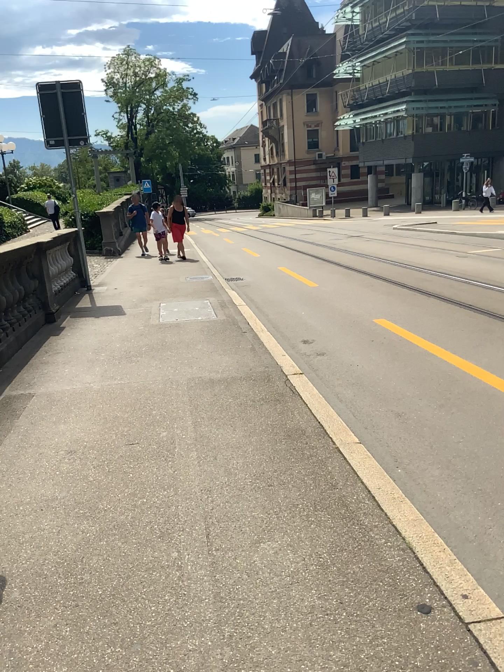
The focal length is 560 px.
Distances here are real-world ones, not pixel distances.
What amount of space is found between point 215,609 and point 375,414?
2127 mm

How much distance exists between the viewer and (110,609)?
206 centimetres

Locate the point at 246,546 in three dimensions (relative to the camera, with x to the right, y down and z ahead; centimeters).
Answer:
(-2, 93, 240)

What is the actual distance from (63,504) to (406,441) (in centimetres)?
204

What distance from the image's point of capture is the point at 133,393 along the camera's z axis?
4.38 metres

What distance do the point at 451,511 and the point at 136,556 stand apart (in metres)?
1.51

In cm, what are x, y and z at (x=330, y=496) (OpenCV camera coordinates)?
(40, 83, 276)

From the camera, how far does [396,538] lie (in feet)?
7.90

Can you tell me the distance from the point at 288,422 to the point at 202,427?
572 mm

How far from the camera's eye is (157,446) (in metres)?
3.42

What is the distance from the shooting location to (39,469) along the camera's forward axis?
3166 millimetres

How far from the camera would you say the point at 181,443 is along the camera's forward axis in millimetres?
3443

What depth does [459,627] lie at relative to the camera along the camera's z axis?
1890mm

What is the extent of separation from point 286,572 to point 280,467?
0.89 m

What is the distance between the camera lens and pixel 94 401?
4.23 metres

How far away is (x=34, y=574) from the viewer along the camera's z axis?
2264 millimetres

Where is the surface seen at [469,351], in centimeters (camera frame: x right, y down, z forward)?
(191, 20, 487)

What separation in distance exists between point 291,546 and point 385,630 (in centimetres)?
57
